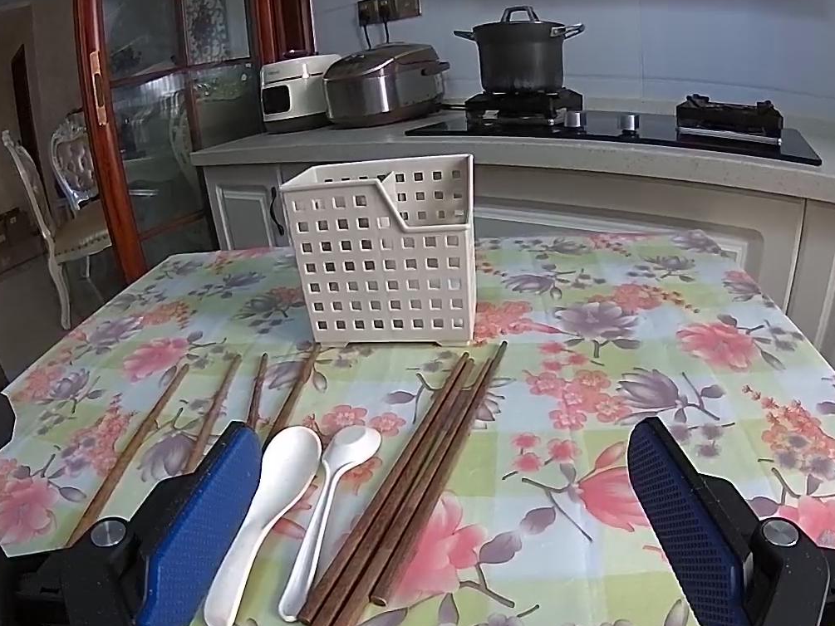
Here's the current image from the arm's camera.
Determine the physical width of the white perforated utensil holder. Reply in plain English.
The white perforated utensil holder is roughly 14.7 cm across.
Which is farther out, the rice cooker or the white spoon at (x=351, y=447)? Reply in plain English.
Between the rice cooker and the white spoon at (x=351, y=447), the more distant from the lens is the rice cooker.
